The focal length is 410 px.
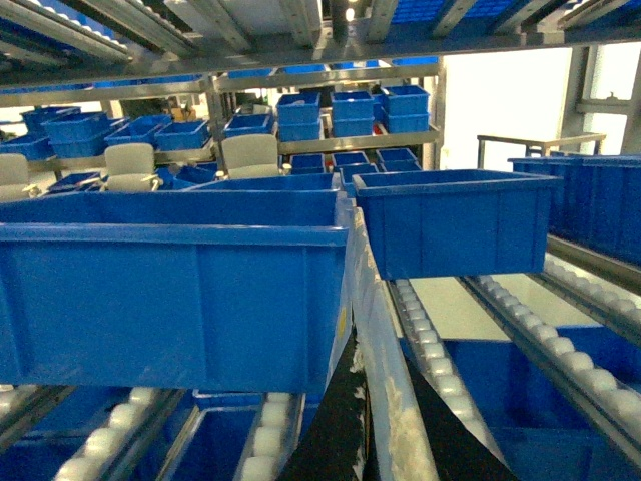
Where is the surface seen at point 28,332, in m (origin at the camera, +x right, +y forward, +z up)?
(-0.300, 0.400, -0.083)

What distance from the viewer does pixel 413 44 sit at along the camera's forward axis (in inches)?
38.55

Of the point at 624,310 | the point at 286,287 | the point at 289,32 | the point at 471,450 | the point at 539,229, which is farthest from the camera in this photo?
the point at 289,32

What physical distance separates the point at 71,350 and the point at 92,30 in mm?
745

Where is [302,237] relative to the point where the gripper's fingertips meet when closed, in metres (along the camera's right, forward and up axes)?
(-0.030, 0.246, 0.033)

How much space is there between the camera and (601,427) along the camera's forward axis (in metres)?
0.38

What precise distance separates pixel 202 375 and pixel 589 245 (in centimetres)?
76.9

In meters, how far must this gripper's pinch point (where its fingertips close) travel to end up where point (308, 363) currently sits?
0.30

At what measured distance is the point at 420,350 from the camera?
513 mm

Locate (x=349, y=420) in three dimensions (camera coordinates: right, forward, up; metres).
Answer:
(0.004, 0.068, -0.029)

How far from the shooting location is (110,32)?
940mm

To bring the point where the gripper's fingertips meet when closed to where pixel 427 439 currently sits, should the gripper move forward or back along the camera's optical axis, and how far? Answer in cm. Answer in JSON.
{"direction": "back", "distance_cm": 3.6}

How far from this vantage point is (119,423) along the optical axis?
0.38 metres

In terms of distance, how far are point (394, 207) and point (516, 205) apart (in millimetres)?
218

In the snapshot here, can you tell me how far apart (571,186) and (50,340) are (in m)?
0.93

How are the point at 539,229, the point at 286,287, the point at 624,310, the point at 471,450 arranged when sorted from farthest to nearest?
the point at 539,229, the point at 624,310, the point at 286,287, the point at 471,450

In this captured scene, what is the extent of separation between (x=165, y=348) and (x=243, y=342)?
8.2 cm

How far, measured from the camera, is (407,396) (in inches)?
2.83

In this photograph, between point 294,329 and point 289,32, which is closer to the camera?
point 294,329

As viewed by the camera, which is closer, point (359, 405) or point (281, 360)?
point (359, 405)

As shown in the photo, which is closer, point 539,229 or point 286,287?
point 286,287

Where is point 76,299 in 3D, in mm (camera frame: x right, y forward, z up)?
(-246, 391, -48)

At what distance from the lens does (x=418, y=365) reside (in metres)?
0.49

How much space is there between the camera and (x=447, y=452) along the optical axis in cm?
6.2

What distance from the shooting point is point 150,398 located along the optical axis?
42.2 cm

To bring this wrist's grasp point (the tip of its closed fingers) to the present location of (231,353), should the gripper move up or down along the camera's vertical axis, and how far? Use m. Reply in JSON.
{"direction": "down", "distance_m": 0.078}

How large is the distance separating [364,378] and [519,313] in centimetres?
55.9
